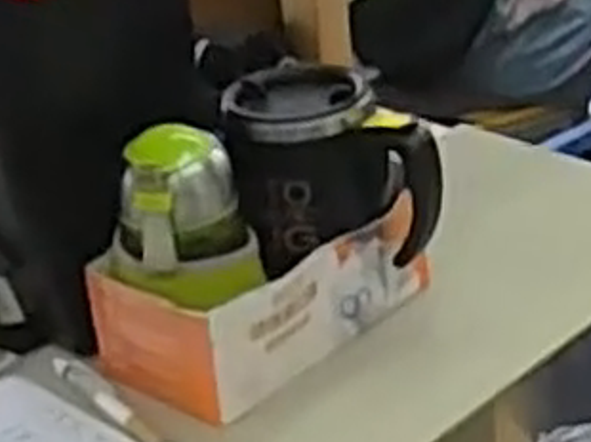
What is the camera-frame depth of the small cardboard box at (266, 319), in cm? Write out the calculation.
Edges: (97, 356), (430, 282)
True size across the view ≈ 20.3 cm
Size in the image = √((430 - 97)² + (356 - 282)²) = 341 px
Focal length ≈ 1340 px
Distance = focal length × true size / size in the image = 1340 × 20.3 / 341 = 79.8 cm
